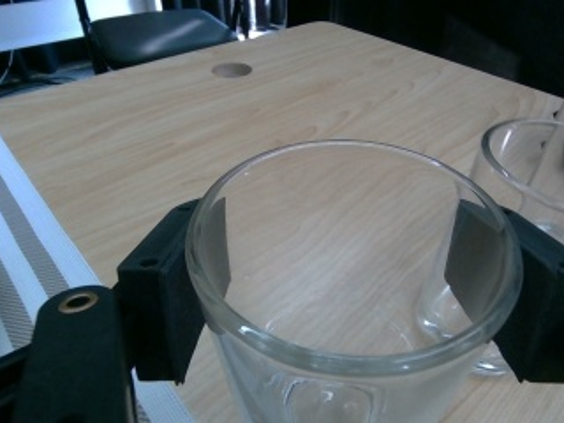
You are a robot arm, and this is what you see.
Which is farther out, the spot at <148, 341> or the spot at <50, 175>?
The spot at <50, 175>.
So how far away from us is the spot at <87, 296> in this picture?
7.0 centimetres.
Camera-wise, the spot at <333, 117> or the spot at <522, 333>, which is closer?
The spot at <522, 333>.
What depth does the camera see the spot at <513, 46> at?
106.7 centimetres.
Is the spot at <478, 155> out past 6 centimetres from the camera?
Yes.
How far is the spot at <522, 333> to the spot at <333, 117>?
32.1 centimetres.
